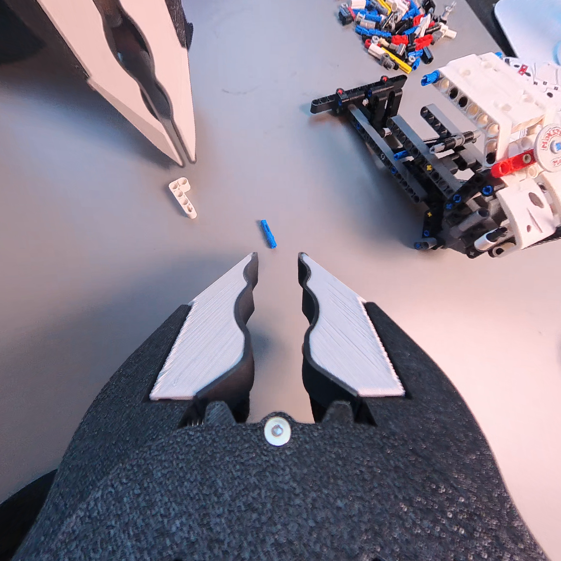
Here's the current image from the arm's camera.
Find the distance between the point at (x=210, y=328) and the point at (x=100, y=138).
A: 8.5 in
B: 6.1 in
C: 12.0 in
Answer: A
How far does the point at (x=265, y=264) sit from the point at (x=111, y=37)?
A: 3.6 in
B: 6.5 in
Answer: B
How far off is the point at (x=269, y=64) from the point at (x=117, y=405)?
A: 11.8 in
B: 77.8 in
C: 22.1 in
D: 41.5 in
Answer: A
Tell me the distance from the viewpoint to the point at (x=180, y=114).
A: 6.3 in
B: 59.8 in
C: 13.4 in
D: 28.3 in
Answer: A
